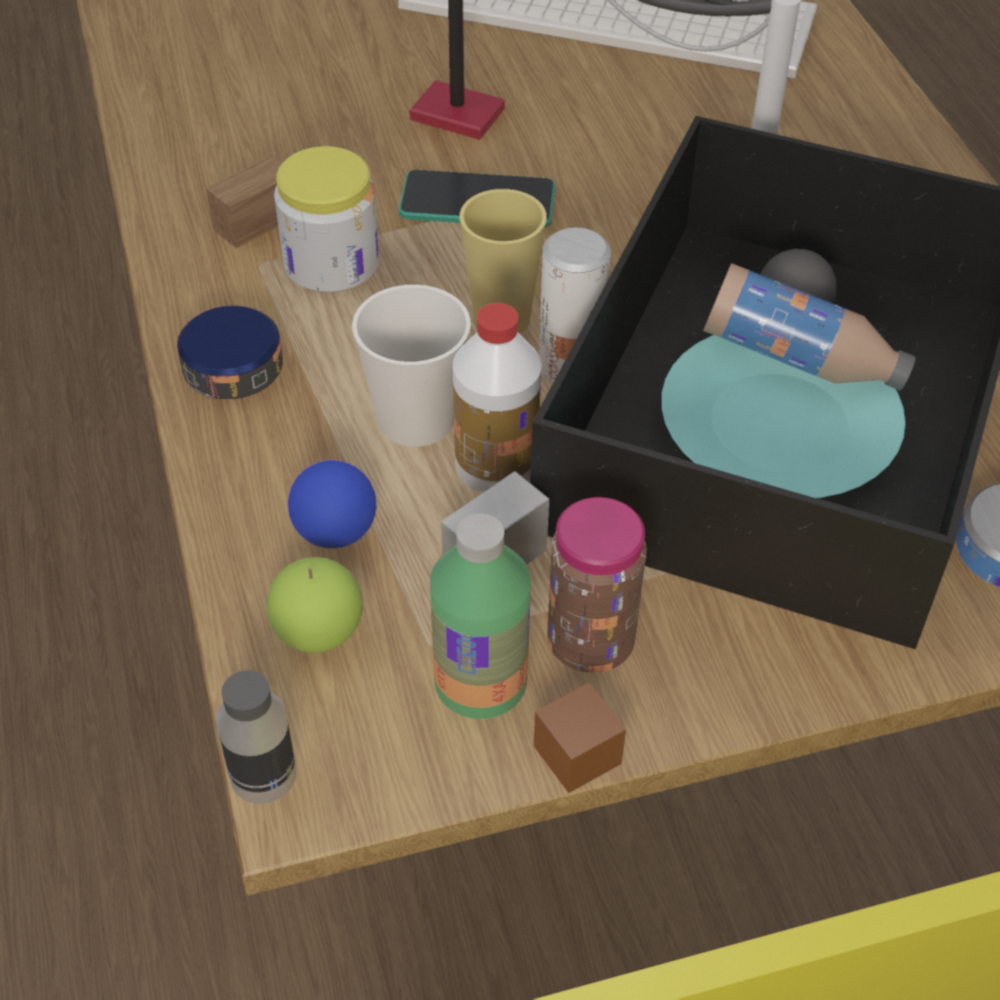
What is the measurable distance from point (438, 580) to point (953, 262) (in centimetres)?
61.2

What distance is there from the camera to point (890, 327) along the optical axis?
1319mm

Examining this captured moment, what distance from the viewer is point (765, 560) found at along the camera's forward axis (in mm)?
1091

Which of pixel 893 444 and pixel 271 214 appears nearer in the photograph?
pixel 893 444

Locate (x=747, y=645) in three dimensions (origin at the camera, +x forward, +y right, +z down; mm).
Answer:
(1100, 179, 105)

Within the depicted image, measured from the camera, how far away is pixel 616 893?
2.00 meters

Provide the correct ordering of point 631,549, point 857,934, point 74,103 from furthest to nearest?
point 74,103
point 631,549
point 857,934

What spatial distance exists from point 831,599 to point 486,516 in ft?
0.94

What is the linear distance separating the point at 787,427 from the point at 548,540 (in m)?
0.23

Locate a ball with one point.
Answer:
(332, 504)

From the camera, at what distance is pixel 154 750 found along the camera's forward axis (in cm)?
213.3

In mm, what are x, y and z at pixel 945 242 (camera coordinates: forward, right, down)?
(1313, 385, -223)

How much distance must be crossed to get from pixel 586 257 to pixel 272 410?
0.949 feet

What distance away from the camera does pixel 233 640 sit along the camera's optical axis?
1.10 metres

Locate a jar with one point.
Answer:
(595, 584)

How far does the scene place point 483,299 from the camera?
50.31 inches

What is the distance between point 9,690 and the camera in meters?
2.20

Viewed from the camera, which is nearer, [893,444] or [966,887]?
[966,887]

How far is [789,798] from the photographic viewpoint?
2.09 m
